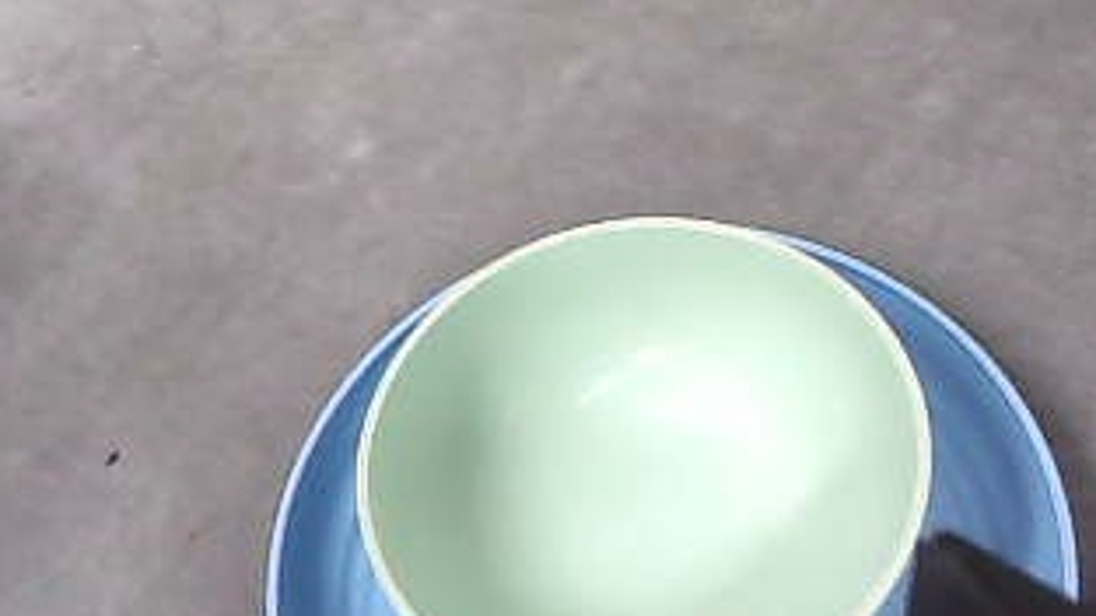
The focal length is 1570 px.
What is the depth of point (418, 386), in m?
0.422
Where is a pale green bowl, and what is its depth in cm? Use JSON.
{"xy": [646, 449], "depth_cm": 42.9}
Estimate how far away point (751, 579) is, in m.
0.397
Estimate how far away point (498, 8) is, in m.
0.563
